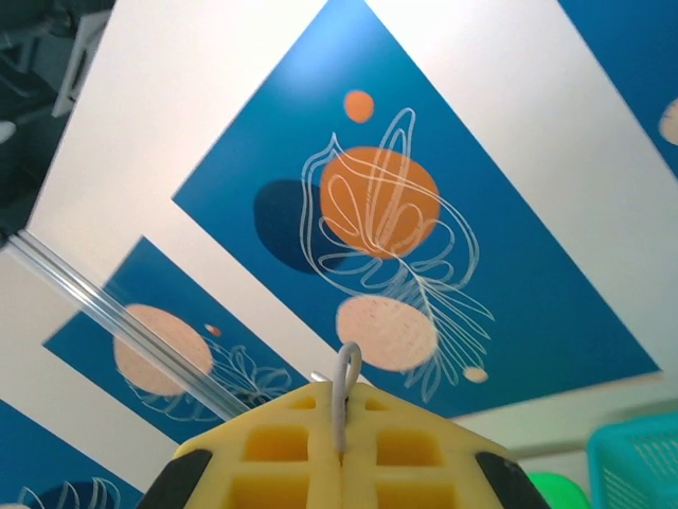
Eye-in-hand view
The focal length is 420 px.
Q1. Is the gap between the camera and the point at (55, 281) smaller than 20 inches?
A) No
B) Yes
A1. A

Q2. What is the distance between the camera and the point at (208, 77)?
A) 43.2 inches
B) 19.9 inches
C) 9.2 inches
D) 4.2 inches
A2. B

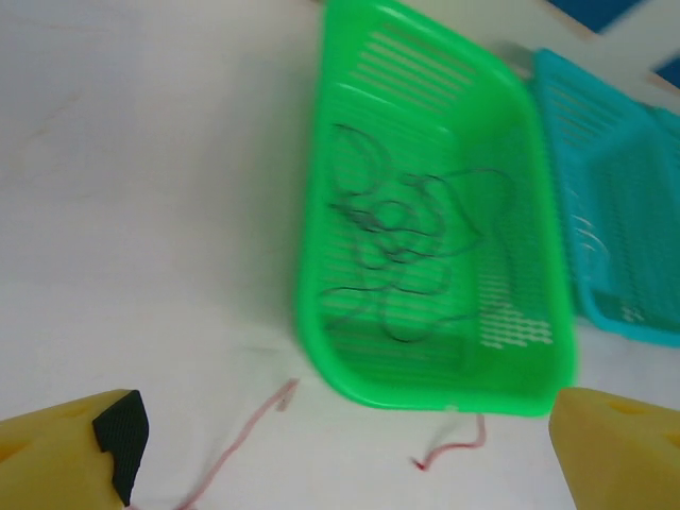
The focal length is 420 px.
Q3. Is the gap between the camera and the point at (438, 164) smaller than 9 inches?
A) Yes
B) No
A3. B

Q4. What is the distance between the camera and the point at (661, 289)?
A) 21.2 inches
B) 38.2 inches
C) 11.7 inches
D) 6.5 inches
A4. A

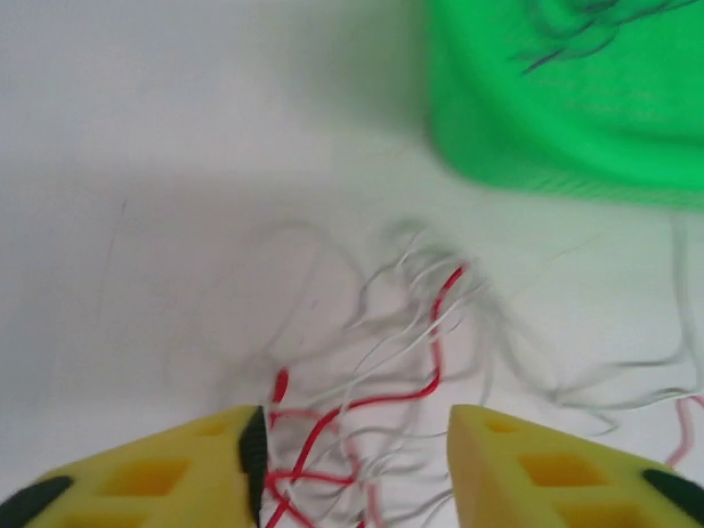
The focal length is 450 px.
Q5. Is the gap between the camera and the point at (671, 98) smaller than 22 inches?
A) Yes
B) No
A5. A

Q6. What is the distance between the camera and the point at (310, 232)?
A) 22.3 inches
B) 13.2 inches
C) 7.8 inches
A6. C

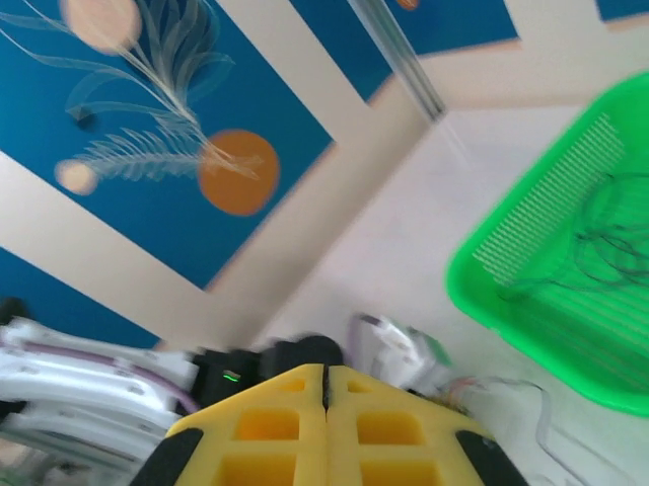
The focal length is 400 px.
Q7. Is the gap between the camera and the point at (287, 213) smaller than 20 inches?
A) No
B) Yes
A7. A

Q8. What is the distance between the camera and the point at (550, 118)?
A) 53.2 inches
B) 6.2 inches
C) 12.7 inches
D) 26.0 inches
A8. D

